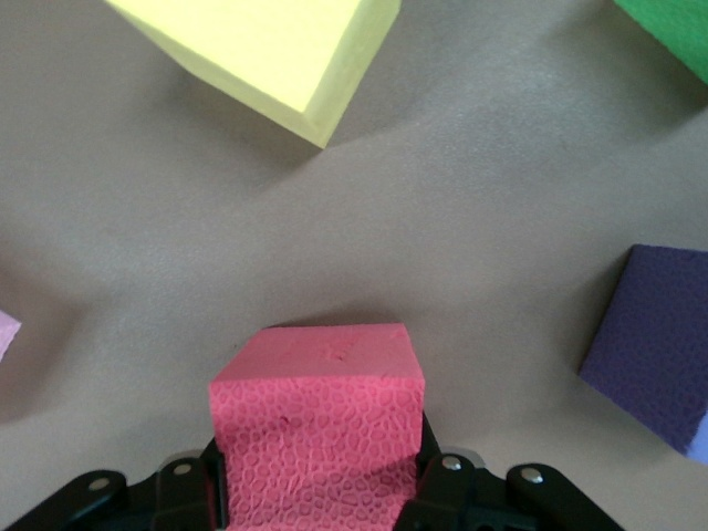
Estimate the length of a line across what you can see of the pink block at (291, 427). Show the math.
True span ~ 5.8 cm
Edge pixels: (215, 427), (420, 427)
Span in the image = 420 - 215 = 205 px
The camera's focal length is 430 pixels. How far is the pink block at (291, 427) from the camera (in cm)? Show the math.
Depth = focal length * true span / span in the image = 430 * 5.8 / 205 = 12.2 cm
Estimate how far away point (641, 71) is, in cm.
16.4
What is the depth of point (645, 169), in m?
0.169
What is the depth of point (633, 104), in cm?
16.6
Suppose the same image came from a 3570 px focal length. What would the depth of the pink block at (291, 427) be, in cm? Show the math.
Depth = focal length * true span / span in the image = 3570 * 5.8 / 205 = 101.0 cm
